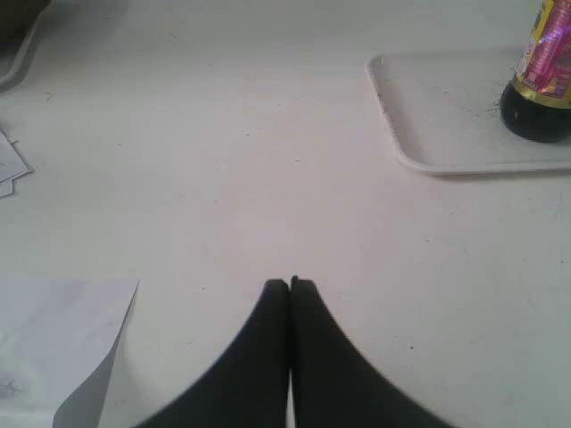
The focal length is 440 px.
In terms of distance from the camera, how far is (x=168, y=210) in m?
0.324

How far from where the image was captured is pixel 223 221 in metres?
0.315

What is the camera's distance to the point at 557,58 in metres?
0.327

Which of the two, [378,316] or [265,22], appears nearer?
[378,316]

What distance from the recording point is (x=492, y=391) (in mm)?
224

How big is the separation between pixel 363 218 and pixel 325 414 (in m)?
0.261

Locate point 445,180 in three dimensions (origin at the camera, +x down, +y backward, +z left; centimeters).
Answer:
(-1.1, -34.6, -12.7)

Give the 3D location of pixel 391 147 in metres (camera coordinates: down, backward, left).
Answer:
(-0.040, -0.378, -0.092)

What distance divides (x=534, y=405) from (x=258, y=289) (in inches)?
6.17

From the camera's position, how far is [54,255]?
0.968ft

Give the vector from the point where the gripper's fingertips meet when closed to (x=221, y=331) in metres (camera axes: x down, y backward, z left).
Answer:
(0.046, -0.132, 0.037)

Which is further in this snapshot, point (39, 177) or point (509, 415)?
point (39, 177)

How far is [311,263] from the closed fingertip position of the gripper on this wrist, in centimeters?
16.8

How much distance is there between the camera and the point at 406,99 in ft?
1.411

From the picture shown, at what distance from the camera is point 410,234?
304 mm

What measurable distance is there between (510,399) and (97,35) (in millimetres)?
567

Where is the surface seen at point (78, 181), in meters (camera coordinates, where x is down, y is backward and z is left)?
(-0.010, -0.351, 0.163)

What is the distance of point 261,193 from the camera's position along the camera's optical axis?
337mm

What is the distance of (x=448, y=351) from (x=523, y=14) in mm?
514

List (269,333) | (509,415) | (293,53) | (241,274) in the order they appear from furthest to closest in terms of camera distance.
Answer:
(293,53) > (241,274) > (509,415) > (269,333)

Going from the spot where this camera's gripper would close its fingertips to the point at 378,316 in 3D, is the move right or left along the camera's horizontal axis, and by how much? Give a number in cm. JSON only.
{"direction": "right", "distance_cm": 5.3}

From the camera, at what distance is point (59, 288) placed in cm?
27.5

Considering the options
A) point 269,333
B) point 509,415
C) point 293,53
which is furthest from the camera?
point 293,53

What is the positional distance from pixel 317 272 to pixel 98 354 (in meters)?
0.134

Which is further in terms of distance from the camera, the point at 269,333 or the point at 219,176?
the point at 219,176

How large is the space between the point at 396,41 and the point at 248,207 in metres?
0.321

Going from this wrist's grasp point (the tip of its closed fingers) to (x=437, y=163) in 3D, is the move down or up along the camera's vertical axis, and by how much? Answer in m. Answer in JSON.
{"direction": "up", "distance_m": 0.057}
